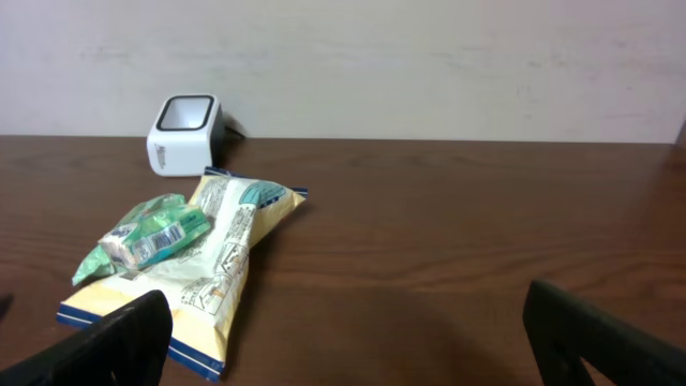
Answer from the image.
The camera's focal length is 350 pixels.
**Suppose a check flags an error unless the packet near x=150, y=238 sits right of the gripper from the camera's view. Would the check pass?
Options: no | yes**
no

**Suppose the packet near x=150, y=238 gets bumped rightward in the photo. Does that move it toward the centre?
Options: no | yes**
yes

**Would the centre of the photo get closer to the bag near x=214, y=267 if the bag near x=214, y=267 were nudged slightly rightward?
Options: yes | no**
yes

